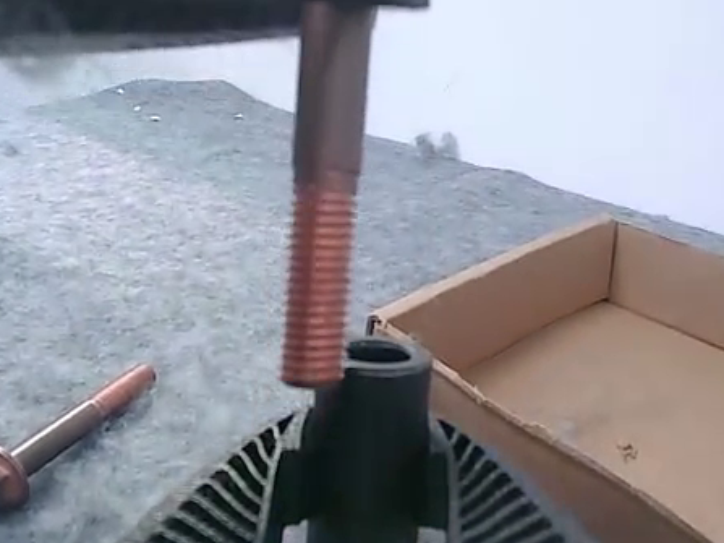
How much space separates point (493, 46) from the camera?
1.572ft

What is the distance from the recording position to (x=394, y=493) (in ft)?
0.377

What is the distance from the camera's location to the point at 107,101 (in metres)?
0.650

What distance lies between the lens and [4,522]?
0.712ft

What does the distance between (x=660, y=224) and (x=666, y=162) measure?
0.037 m

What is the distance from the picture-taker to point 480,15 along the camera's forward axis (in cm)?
47.8

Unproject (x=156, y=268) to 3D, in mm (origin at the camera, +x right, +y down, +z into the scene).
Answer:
(-100, -2, 364)

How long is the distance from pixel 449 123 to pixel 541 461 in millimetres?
370

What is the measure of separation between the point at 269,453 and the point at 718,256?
241 mm

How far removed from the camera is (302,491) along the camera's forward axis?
11.7cm

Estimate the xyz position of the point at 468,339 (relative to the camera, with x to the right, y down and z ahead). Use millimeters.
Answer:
(41, 26, 274)

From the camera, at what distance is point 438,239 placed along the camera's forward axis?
402 mm

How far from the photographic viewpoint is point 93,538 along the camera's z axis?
0.212 m

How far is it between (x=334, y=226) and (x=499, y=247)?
30.4cm

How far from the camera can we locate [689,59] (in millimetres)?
397

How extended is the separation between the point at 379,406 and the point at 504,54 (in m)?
0.409

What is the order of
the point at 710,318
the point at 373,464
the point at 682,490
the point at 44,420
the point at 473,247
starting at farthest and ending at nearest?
the point at 473,247 → the point at 710,318 → the point at 44,420 → the point at 682,490 → the point at 373,464

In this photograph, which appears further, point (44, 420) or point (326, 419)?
point (44, 420)

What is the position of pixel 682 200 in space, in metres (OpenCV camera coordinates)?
(0.192, -0.043, 0.427)

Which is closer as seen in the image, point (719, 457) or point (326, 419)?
point (326, 419)

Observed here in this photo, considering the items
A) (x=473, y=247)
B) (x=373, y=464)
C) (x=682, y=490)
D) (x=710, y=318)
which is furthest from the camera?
(x=473, y=247)

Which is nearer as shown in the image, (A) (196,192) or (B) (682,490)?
(B) (682,490)

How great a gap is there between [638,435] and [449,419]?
82 mm
